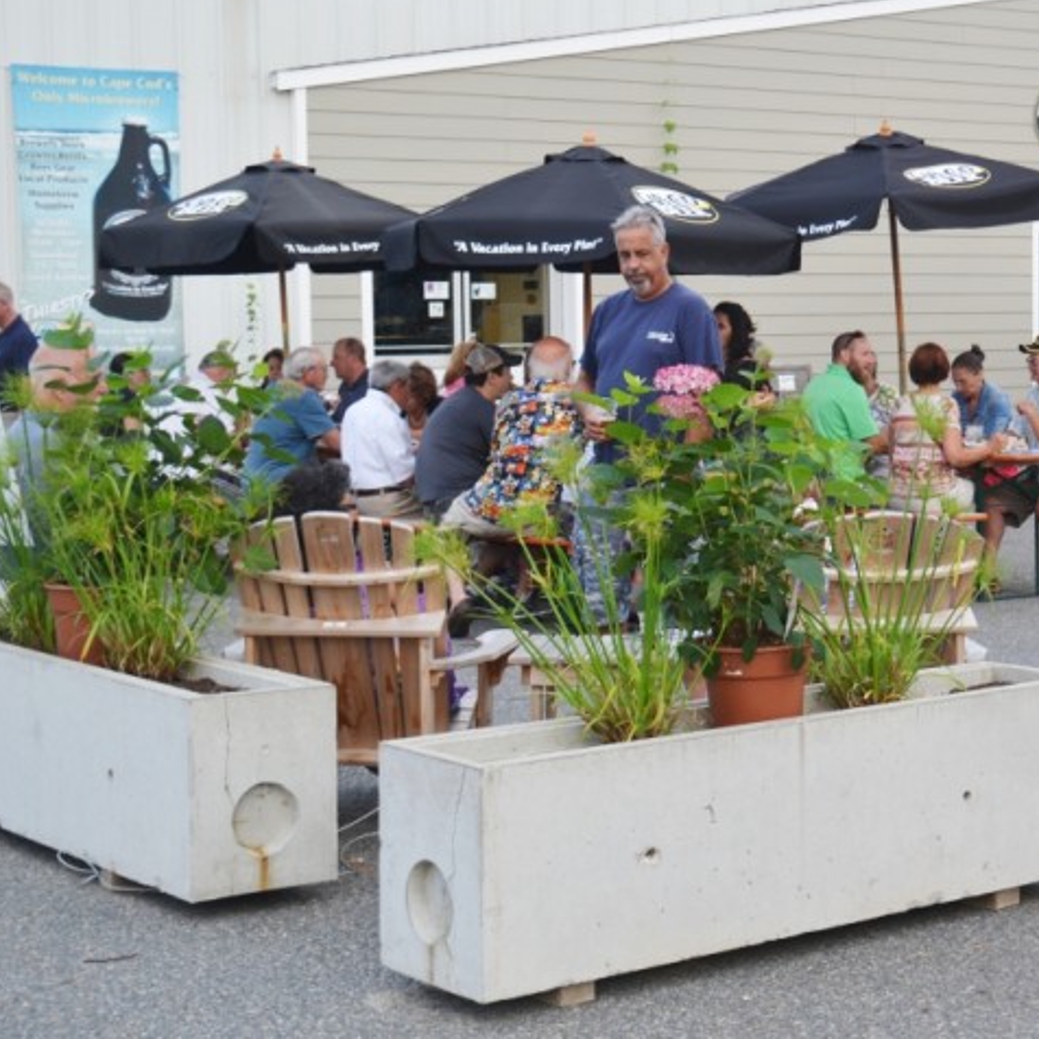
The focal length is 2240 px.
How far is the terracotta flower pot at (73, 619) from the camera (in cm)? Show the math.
Edges: (67, 585), (81, 662)
Physical span ≈ 21.6 cm
Span in the image = √((81 − 67)² + (662 − 585)²) = 78 px
Distance = focal length × physical span ÷ span in the image = 2240 × 21.6 ÷ 78 = 620.3 cm
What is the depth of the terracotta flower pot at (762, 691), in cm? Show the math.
Edges: (705, 684), (806, 684)
Physical span ≈ 23.9 cm
Span in the image = 806 − 705 = 101 px
Distance = focal length × physical span ÷ span in the image = 2240 × 23.9 ÷ 101 = 530.1 cm
